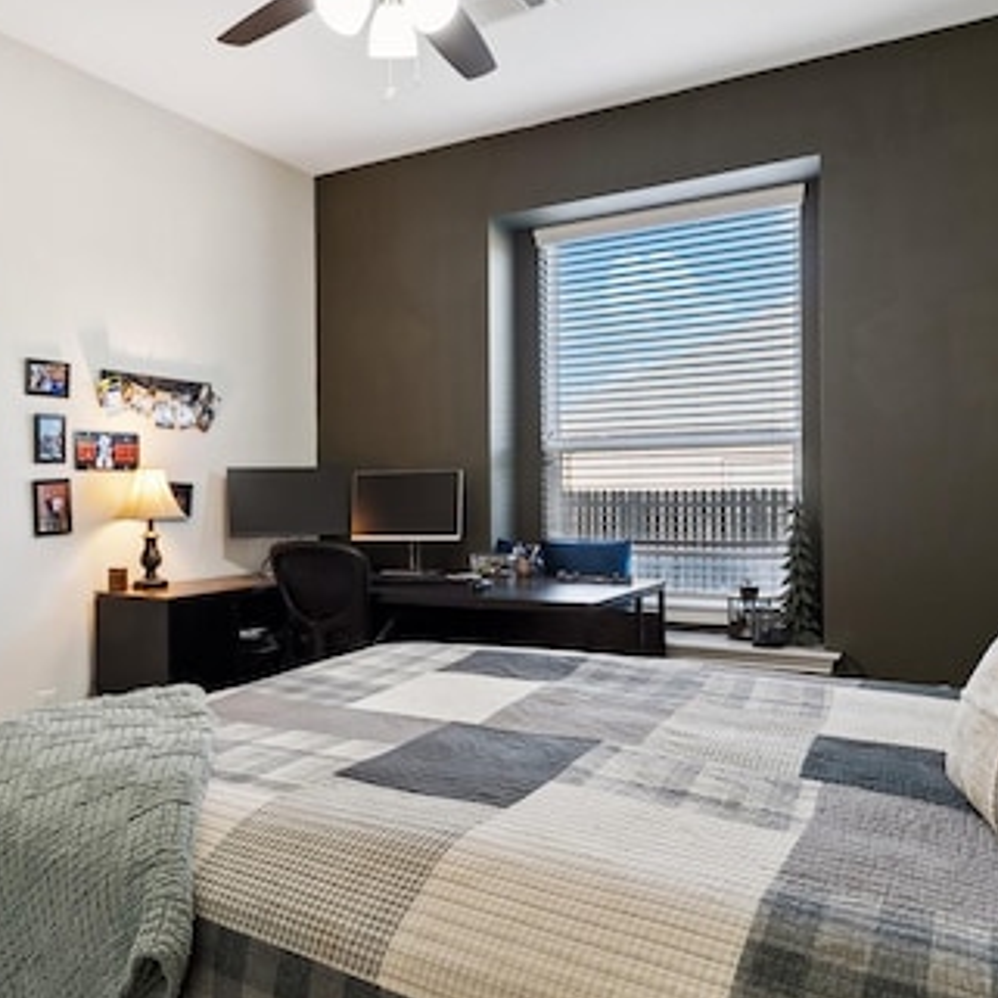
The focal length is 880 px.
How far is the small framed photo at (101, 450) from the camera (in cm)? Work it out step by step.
Endpoints: (72, 449), (140, 449)
Actual size: about 27.9 cm
Size in pixels = 140 - 72 = 68 px
Distance from the camera = focal length * actual size / size in pixels = 880 * 27.9 / 68 = 361.1 cm
